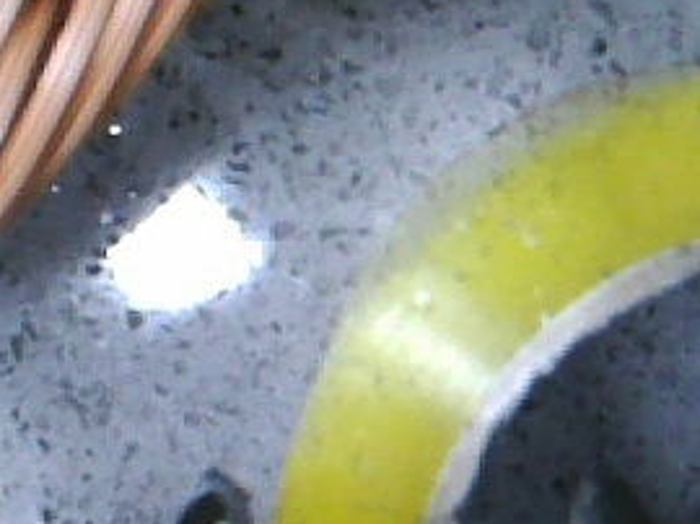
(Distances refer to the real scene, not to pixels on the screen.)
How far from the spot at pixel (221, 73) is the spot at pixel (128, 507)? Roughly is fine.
Roughly 6 centimetres.

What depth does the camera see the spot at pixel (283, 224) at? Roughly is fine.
Roughly 17 centimetres.

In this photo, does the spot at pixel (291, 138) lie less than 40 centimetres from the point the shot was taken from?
Yes.

